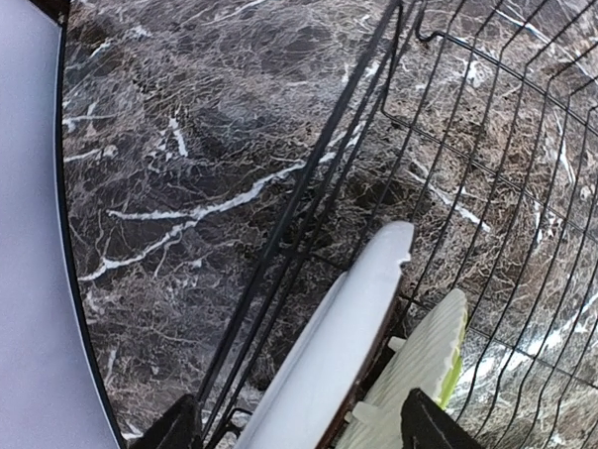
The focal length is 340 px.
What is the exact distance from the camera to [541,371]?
23.9 cm

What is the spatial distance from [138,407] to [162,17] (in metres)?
0.380

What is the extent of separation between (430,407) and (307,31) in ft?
0.964

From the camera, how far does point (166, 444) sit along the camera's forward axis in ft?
0.212

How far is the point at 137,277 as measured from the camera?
0.875 ft

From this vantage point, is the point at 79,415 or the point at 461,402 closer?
the point at 461,402

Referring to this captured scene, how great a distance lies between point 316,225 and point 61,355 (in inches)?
11.51

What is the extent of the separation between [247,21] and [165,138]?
13.2 cm

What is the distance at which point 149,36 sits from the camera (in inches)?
11.01

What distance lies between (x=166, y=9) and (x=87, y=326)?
0.322 metres

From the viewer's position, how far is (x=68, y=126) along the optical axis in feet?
0.920

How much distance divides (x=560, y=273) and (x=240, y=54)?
0.350 metres

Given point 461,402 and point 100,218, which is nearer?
point 461,402

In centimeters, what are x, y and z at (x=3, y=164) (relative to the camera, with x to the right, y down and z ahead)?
(-29.2, -6.1, 24.4)

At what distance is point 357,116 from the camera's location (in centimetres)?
26.2

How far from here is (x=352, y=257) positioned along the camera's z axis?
0.255 m

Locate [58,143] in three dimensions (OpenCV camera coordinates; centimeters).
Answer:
(-28.3, -9.7, 32.4)

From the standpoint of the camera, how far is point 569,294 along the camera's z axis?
0.241m

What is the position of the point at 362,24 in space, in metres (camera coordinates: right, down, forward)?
(0.058, -0.180, 0.267)

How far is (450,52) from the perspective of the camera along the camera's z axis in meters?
0.260
